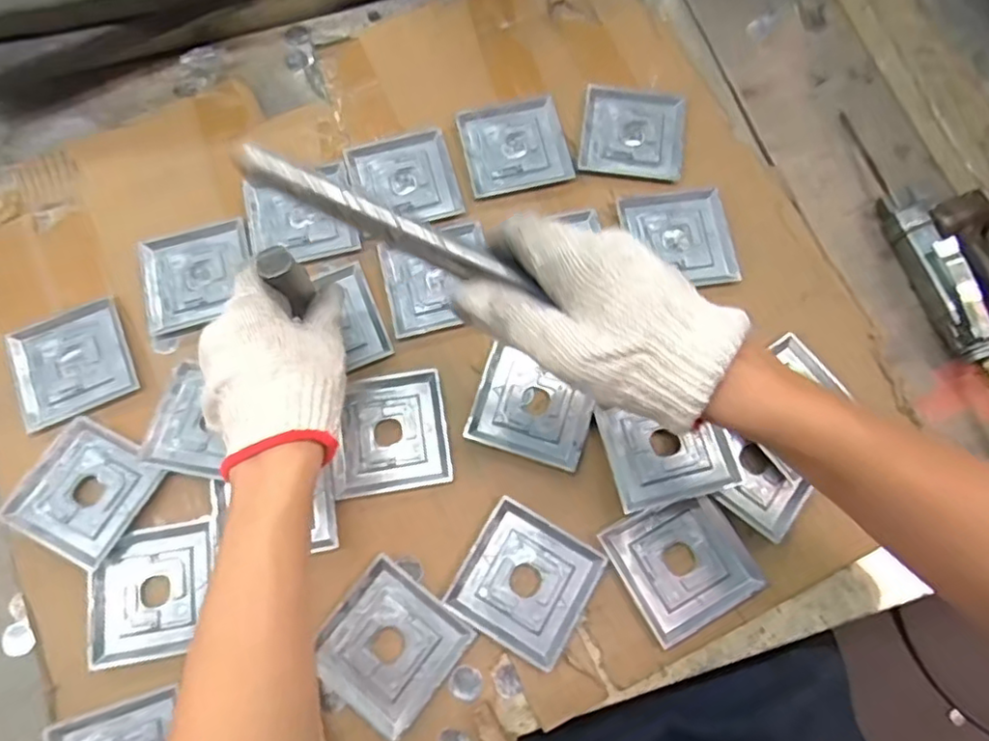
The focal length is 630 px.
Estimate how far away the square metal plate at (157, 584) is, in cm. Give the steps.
Opposite edges: (151, 528), (150, 661)
Physical size ≈ 9.7 cm
Apparent size = √((151 - 150)² + (661 - 528)²) = 133 px
Distance from the camera = focal length × physical size / apparent size = 630 × 9.7 / 133 = 45.9 cm
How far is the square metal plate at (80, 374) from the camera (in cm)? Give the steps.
Opposite edges: (14, 386), (127, 342)
Physical size ≈ 9.8 cm
Apparent size = √((127 - 14)² + (386 - 342)²) = 121 px
Distance from the camera = focal length × physical size / apparent size = 630 × 9.8 / 121 = 51.0 cm
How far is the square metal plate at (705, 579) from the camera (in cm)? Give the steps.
Opposite edges: (630, 515), (700, 629)
Physical size ≈ 9.7 cm
Apparent size = √((700 - 630)² + (629 - 515)²) = 134 px
Distance from the camera = focal length × physical size / apparent size = 630 × 9.7 / 134 = 45.6 cm
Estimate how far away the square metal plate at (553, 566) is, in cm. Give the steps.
Opposite edges: (556, 526), (492, 639)
Physical size ≈ 9.4 cm
Apparent size = √((556 - 492)² + (639 - 526)²) = 130 px
Distance from the camera = focal length × physical size / apparent size = 630 × 9.4 / 130 = 45.6 cm
